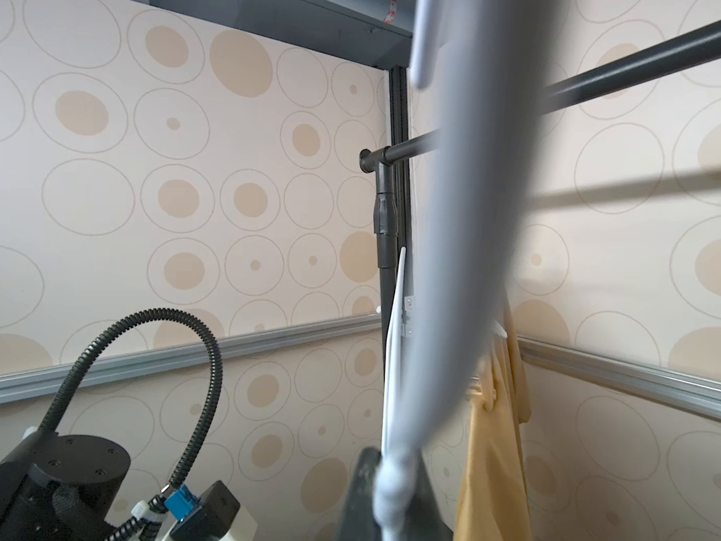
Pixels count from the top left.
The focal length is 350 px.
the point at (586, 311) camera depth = 46.1 cm
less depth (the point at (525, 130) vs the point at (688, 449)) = the point at (525, 130)
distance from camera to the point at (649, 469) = 41.4 cm
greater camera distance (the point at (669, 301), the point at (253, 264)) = the point at (253, 264)
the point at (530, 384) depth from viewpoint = 55.5 cm
